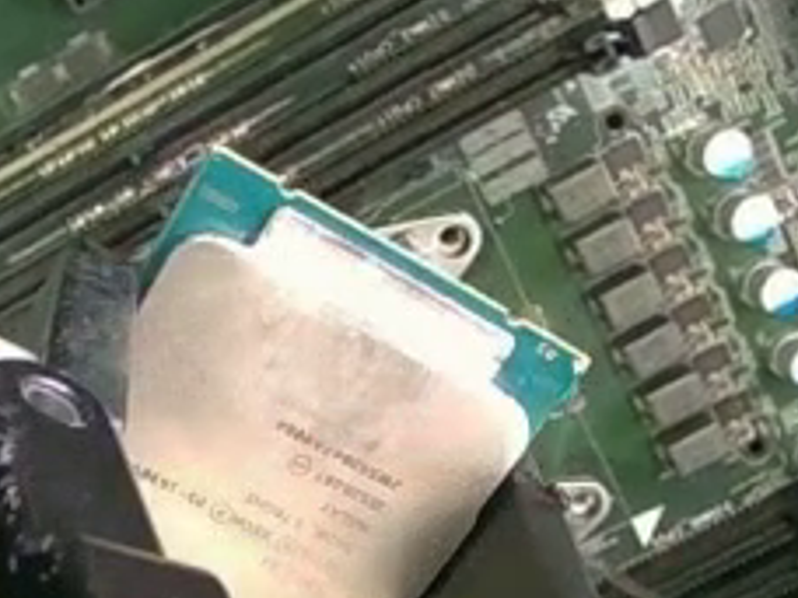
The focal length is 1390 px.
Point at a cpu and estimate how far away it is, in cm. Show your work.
Location: (323, 470)
Edges: (134, 332), (465, 535)
Apparent size = √((465 − 134)² + (535 − 332)²) = 388 px
Real size ≈ 4.1 cm
Distance from the camera = focal length × real size ÷ apparent size = 1390 × 4.1 ÷ 388 = 14.7 cm
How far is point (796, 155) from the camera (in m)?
0.23
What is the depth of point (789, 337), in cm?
24.6
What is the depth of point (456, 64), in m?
0.23
